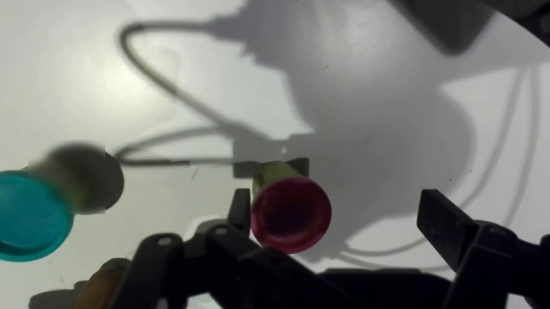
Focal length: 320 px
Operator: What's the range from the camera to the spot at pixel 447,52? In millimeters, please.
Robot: Around 236 millimetres.
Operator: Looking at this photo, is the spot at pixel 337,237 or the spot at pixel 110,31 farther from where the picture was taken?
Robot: The spot at pixel 337,237 is the more distant one.
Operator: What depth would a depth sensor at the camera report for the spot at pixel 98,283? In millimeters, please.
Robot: About 220 millimetres from the camera.
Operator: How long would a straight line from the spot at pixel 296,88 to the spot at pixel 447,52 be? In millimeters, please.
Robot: ~118 millimetres
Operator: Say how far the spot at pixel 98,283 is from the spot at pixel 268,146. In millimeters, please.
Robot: Approximately 153 millimetres.
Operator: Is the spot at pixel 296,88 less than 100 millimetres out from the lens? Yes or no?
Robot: No.
